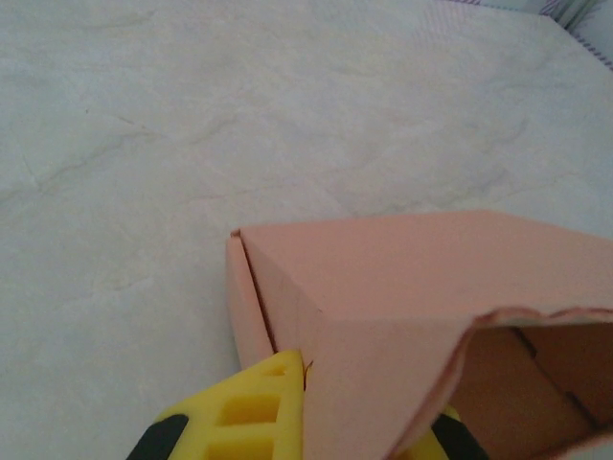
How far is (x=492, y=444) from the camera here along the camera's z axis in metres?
0.14

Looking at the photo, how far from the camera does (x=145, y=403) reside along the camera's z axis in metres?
0.15

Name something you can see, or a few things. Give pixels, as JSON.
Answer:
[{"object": "box", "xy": [401, 279]}]

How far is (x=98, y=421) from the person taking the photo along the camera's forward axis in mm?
140

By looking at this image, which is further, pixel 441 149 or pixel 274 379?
pixel 441 149

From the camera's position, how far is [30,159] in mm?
199

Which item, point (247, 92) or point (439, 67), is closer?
point (247, 92)

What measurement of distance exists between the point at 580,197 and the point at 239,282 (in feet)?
1.00

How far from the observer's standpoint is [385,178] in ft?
0.85

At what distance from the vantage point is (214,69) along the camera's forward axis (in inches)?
11.23

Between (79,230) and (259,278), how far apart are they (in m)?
0.11

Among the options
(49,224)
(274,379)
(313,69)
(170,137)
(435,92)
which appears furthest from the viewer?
(435,92)

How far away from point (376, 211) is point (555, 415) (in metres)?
0.14

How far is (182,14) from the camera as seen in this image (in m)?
0.32

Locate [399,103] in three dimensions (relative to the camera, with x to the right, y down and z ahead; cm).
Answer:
(8.4, -10.9, 32.0)

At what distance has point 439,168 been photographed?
28.1 centimetres

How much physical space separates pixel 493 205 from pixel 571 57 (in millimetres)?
374

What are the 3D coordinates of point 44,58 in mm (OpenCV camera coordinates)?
(-170, -114, 247)
